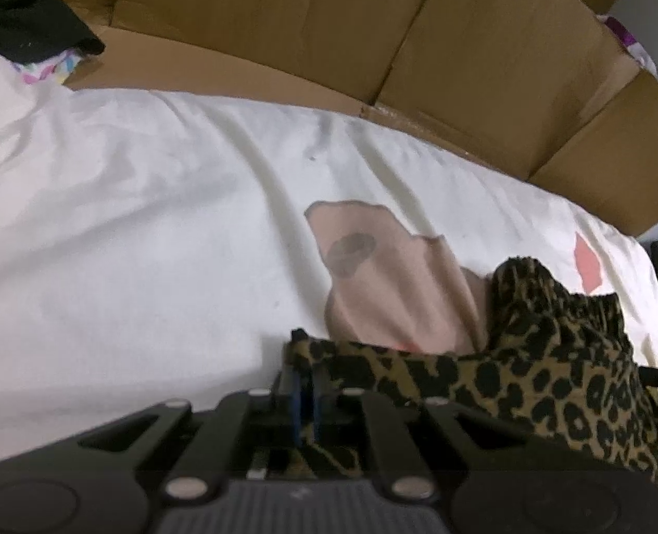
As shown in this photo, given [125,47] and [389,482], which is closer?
[389,482]

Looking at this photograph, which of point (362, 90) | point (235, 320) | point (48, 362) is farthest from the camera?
point (362, 90)

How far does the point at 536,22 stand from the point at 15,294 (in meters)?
0.43

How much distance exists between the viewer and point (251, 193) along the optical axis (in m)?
0.20

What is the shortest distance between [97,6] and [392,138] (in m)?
0.34

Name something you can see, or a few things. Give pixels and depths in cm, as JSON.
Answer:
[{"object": "leopard-print garment", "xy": [539, 374], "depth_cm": 17.0}]

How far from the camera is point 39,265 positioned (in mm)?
133

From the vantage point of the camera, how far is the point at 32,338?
11.7 cm

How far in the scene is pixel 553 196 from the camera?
37.6 centimetres

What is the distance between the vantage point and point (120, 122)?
0.19m

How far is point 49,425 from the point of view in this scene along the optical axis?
106 millimetres

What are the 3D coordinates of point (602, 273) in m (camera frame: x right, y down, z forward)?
(0.298, 0.004, 0.341)

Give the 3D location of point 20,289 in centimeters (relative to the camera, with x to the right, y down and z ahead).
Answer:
(-13.0, 0.8, 12.4)

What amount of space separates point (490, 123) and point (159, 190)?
33.7 centimetres

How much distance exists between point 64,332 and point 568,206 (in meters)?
0.47

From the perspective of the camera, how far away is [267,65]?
344mm

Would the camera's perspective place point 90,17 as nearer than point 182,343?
No

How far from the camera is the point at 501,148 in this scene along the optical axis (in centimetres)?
38.5
